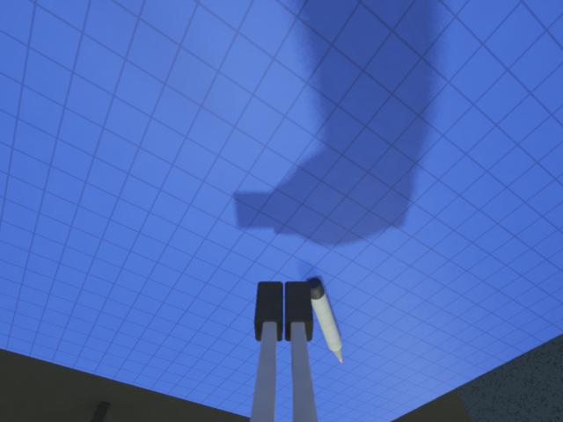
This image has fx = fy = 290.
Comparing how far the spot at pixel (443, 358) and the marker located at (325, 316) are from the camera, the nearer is the marker located at (325, 316).
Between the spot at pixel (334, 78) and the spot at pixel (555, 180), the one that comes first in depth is the spot at pixel (334, 78).
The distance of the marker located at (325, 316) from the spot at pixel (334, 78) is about 149 mm.
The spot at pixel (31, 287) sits 195 mm from the camera.
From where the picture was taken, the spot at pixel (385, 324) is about 220 mm away.
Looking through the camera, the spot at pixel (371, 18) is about 113 mm away.
